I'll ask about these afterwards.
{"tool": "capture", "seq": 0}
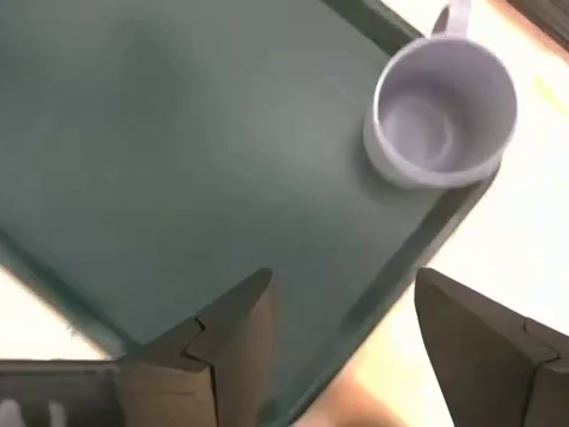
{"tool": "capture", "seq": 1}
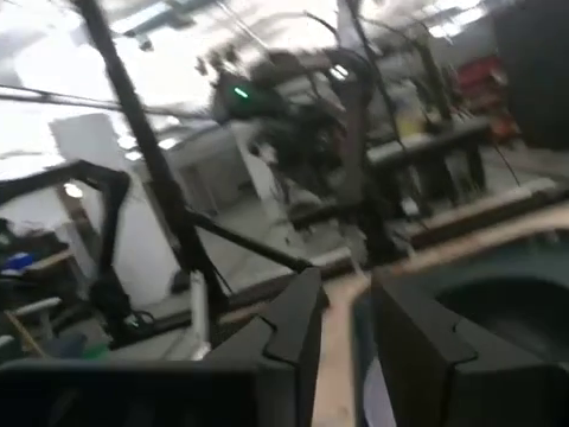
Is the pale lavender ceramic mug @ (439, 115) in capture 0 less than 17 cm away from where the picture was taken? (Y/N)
N

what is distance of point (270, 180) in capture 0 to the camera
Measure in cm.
Roughly 32.7 cm.

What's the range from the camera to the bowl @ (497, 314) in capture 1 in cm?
35.1 cm from the camera.

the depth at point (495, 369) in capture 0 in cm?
I'd estimate 6.7 cm.

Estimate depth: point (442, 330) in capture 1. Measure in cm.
The depth is 6.7 cm.

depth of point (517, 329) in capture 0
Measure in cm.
6.7 cm from the camera.

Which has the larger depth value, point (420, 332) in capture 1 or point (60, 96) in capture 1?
The more distant is point (60, 96) in capture 1.

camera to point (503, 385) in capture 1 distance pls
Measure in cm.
It's roughly 4.5 cm from the lens.

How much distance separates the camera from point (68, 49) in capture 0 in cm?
Roughly 34.8 cm.

